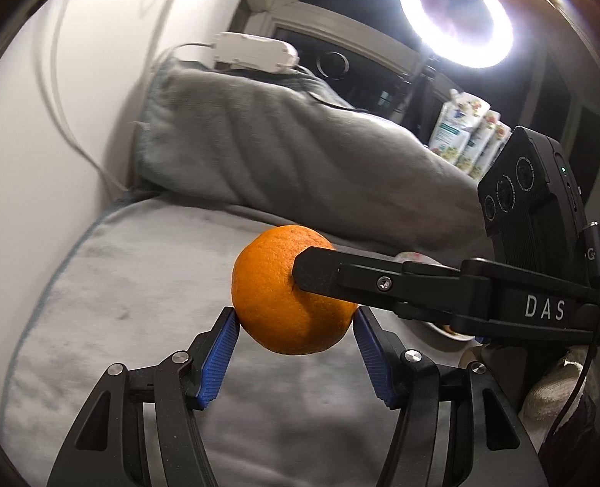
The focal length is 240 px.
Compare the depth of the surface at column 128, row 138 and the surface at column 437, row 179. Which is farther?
surface at column 437, row 179

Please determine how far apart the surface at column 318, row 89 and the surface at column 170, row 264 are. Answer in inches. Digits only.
11.1

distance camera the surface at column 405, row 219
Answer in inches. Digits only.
13.9

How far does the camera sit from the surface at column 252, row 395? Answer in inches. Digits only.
6.0

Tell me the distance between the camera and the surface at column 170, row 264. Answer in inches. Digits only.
8.8

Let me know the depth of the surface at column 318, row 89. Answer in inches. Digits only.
10.4

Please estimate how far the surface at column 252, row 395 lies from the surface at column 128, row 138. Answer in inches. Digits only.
13.9

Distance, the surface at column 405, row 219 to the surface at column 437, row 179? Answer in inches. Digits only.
3.4

